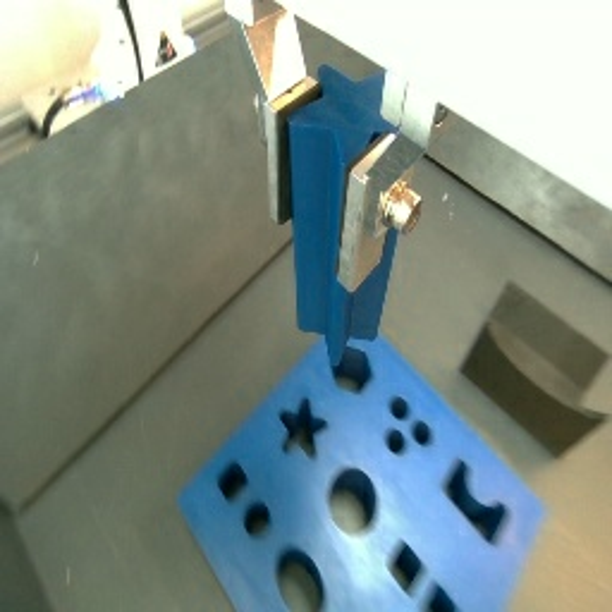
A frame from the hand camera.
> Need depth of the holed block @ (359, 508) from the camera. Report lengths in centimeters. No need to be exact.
36
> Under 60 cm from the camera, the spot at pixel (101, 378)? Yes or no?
yes
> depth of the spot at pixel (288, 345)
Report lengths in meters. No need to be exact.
0.45
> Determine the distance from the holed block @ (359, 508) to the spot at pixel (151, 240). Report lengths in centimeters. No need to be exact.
30
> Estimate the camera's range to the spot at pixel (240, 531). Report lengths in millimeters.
307
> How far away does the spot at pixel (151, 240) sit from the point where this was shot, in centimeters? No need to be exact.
41
